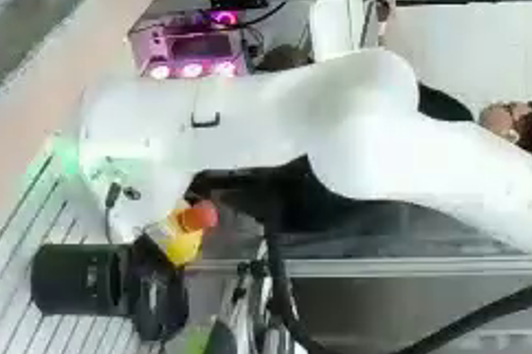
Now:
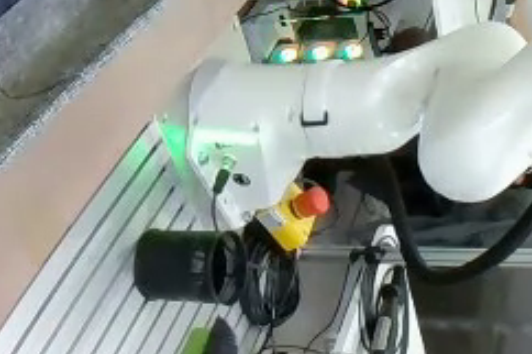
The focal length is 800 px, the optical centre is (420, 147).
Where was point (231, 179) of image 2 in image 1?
[123, 193]
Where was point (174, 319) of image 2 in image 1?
[70, 334]
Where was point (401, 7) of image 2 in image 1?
[274, 25]
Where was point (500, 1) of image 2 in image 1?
[372, 18]
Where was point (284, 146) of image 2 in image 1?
[174, 160]
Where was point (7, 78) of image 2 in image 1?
out of view
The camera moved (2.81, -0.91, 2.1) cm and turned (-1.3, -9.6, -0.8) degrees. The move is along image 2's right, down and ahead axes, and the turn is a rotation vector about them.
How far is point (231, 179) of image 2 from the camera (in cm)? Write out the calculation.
In image 1: (123, 193)
Lens distortion: too large to triangulate
Depth ≈ 96.2 cm
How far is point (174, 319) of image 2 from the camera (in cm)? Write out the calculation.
In image 1: (70, 334)
Lens distortion: too large to triangulate
Depth ≈ 90.6 cm
